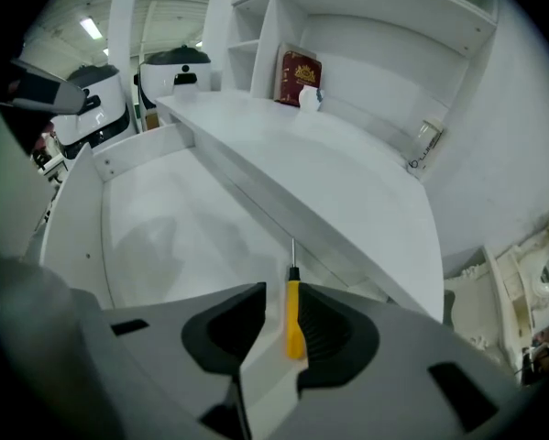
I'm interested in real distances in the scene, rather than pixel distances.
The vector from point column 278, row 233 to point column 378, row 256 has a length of 0.169 m.
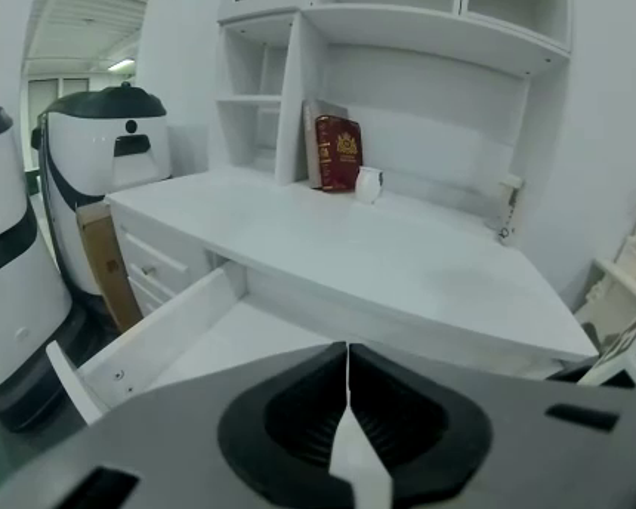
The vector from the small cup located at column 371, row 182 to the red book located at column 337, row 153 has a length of 0.158 m.
